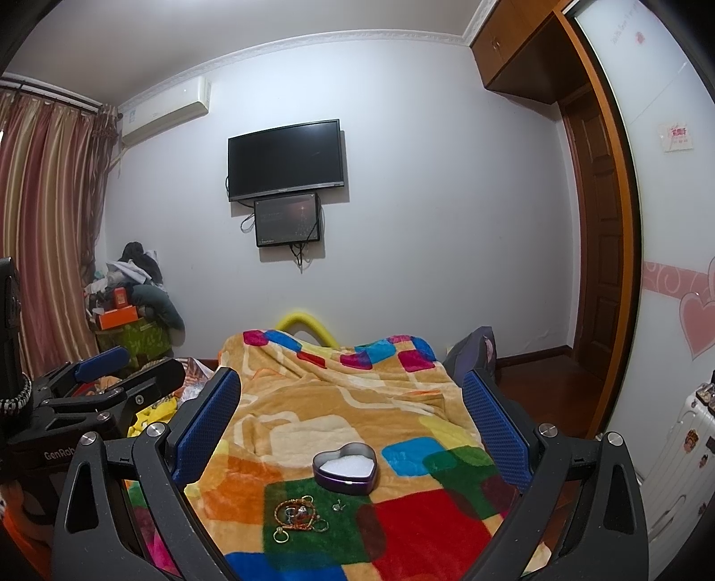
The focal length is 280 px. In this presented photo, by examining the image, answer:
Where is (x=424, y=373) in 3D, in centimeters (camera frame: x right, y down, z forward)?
(24.3, 24.9, 84.3)

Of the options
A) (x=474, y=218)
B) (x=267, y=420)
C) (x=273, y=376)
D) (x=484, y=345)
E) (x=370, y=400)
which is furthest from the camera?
(x=474, y=218)

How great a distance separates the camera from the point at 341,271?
1.66 meters

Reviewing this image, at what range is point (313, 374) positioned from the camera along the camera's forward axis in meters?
0.76

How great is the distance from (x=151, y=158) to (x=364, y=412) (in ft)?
7.43

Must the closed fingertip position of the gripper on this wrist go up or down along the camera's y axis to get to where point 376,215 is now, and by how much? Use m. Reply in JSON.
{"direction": "up", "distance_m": 0.517}

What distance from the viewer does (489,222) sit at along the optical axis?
1.57 m

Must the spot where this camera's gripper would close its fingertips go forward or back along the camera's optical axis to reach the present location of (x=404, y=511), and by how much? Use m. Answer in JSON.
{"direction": "forward", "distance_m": 0.148}

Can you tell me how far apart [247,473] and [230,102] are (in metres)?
2.09

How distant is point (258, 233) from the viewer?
5.111 ft

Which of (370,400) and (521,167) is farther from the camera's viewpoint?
(521,167)

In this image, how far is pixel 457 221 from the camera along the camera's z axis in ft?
5.18

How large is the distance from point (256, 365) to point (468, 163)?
1.65m

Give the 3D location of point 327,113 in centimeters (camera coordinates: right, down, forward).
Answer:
(-13.6, -115.8, 147.4)

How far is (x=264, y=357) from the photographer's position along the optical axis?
2.865 ft

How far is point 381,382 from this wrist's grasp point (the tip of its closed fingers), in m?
0.75

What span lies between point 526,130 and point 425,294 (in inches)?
57.67

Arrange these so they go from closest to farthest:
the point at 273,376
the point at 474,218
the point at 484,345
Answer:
the point at 273,376 → the point at 484,345 → the point at 474,218

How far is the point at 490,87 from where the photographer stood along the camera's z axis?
133.4 centimetres

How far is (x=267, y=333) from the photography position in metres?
0.99

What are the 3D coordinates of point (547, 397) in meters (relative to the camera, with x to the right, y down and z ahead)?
(1.226, 0.626, 1.292)

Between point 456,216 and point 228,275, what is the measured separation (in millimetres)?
1498

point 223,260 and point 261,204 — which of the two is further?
point 223,260

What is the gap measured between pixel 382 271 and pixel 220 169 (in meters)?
1.27

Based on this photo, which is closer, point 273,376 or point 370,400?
point 370,400

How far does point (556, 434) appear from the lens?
0.218 feet

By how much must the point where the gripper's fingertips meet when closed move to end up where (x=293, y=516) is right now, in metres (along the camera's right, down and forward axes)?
(-0.074, 0.257, 0.146)
